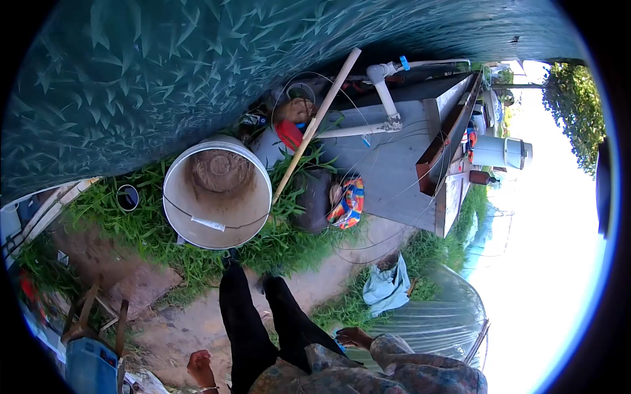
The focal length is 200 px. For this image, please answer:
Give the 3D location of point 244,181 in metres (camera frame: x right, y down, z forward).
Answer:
(-0.250, -0.026, 0.826)

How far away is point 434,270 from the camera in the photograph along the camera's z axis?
1.706m

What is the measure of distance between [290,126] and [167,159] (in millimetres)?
492

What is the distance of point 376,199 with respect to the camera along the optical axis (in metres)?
0.867

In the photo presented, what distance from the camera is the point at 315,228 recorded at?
97.7 cm

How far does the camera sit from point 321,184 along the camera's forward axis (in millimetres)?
908

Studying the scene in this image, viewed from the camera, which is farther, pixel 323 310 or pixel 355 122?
pixel 323 310

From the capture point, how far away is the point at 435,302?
136.0 cm

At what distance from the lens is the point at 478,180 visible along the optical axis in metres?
0.744

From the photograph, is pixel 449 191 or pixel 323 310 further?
pixel 323 310

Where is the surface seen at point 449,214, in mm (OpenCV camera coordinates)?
(561, 104, 623)

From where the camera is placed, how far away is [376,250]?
1.608 meters

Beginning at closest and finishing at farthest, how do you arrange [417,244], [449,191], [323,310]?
1. [449,191]
2. [323,310]
3. [417,244]

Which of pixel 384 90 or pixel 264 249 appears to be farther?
pixel 264 249

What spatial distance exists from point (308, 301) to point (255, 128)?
122.1 cm

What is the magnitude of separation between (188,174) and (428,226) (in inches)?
38.52

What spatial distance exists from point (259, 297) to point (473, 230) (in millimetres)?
3300

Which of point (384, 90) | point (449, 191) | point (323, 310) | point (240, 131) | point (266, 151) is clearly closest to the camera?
point (384, 90)

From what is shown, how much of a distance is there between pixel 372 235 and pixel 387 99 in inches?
48.43

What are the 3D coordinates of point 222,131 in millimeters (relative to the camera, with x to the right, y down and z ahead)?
(-332, -228, 746)

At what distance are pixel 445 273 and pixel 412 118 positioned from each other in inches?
74.26

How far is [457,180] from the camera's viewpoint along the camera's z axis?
2.082ft

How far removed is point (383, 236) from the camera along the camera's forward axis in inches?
63.36
